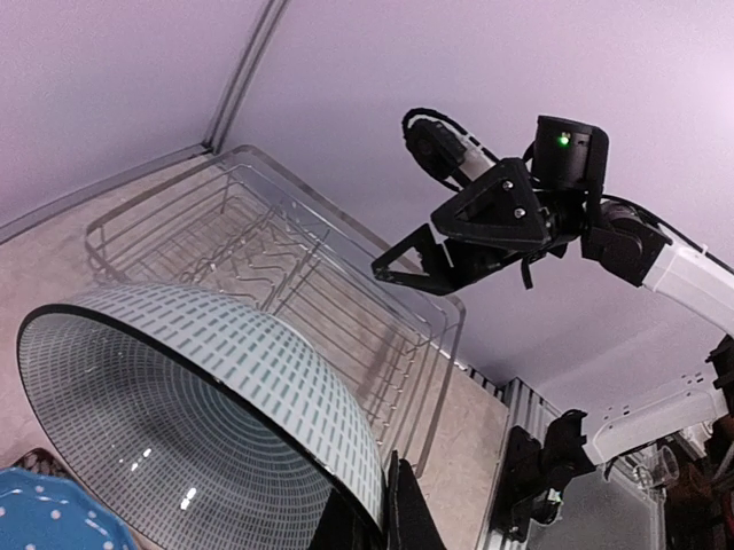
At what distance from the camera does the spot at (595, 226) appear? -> approximately 32.1 centimeters
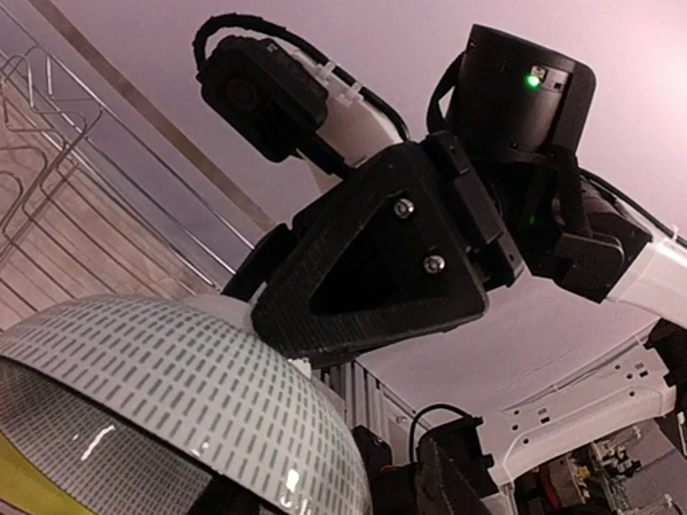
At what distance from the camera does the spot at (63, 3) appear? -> approximately 38.0 centimeters
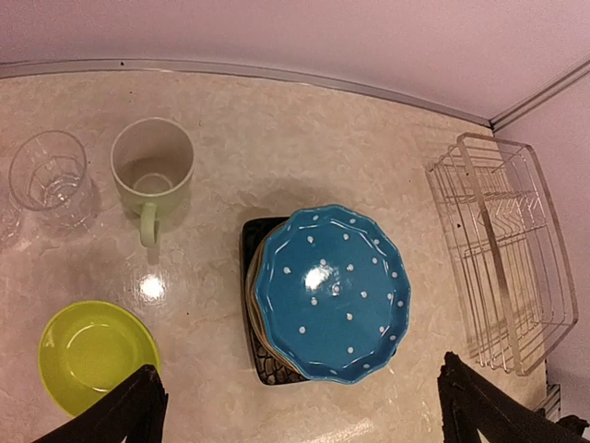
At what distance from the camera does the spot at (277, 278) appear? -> approximately 32.8 centimeters
